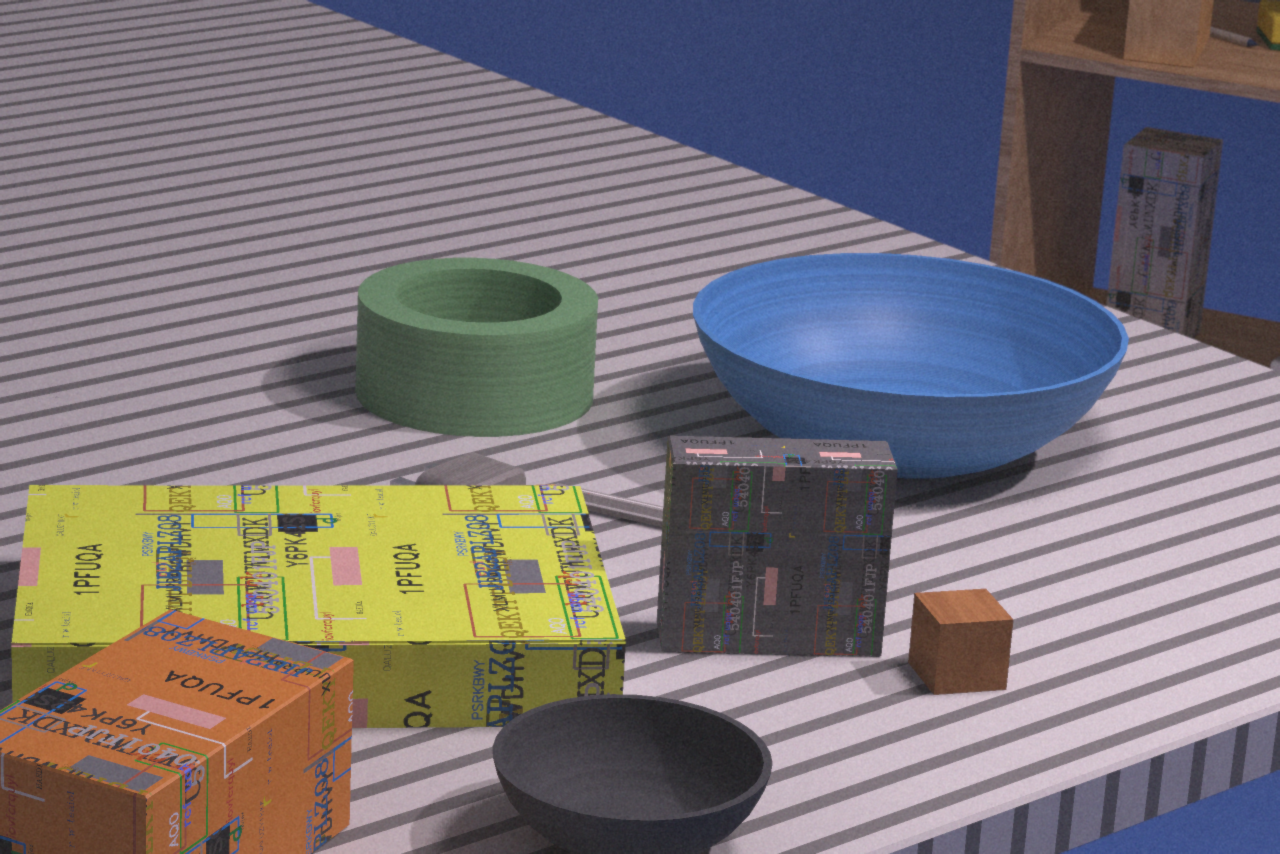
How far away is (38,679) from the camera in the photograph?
3.883ft

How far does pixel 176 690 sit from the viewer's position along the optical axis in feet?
3.553

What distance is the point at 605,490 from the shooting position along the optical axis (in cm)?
143.3

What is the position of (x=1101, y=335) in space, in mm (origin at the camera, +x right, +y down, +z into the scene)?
(208, -41, 1507)

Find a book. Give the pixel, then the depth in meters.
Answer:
[338, 581], 1.244 meters

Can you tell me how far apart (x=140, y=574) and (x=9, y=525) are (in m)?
0.144

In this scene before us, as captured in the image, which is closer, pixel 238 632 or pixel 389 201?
pixel 238 632

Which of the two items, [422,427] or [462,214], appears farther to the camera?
[462,214]

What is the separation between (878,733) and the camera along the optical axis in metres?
1.225

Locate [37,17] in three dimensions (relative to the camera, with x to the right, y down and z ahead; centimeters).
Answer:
(-38.5, -26.2, 213.9)

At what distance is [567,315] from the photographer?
1.498 meters

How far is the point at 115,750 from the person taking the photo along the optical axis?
1041 millimetres

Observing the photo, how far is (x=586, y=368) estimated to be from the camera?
1510 millimetres

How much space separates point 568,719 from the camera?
1164mm

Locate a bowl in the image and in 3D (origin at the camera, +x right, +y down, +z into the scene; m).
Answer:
[911, 351], at (0.127, -0.035, 1.563)

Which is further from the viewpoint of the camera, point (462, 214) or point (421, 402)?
point (462, 214)

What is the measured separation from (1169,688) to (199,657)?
387 millimetres

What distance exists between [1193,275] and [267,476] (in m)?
1.875

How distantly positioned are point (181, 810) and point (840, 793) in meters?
0.257
